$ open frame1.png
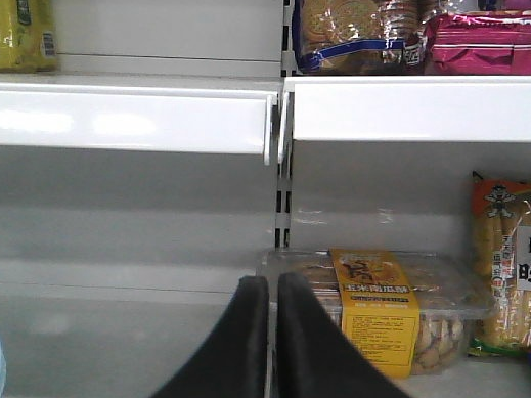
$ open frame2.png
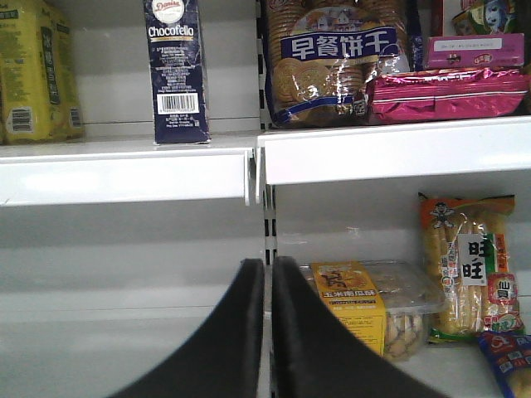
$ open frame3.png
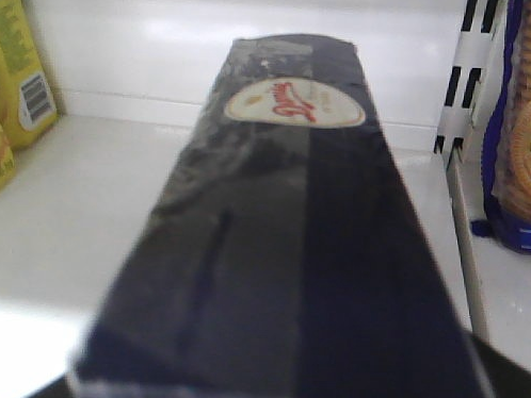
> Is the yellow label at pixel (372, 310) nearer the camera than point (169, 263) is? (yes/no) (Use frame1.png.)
yes
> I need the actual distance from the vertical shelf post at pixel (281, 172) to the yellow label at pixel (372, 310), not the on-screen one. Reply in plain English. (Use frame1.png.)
The distance separating the vertical shelf post at pixel (281, 172) and the yellow label at pixel (372, 310) is roughly 8.5 in.
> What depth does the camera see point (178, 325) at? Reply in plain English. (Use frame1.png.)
Along the camera's viewing axis, point (178, 325) is 24.7 in out.
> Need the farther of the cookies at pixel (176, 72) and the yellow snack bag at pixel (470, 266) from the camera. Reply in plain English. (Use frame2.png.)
Comparing how far the cookies at pixel (176, 72) and the yellow snack bag at pixel (470, 266) are from the camera, the farther is the yellow snack bag.
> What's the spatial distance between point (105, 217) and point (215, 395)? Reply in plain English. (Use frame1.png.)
In the real scene, point (105, 217) and point (215, 395) are separated by 24.4 in, point to point.
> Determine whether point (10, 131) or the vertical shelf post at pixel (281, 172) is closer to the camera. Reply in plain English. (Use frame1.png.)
Between point (10, 131) and the vertical shelf post at pixel (281, 172), the one closer to the camera is point (10, 131).
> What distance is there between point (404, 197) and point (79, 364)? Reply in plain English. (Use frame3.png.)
In the real scene, point (404, 197) and point (79, 364) are separated by 2.2 in, point to point.
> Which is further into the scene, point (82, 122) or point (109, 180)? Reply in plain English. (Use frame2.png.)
Comparing how far point (82, 122) and point (109, 180) are from the camera, the farther is point (82, 122).
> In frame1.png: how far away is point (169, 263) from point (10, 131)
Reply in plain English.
The distance separating point (10, 131) and point (169, 263) is roughly 16.5 in.
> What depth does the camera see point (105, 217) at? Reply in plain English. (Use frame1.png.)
The z-distance from the camera to point (105, 217) is 25.8 in.
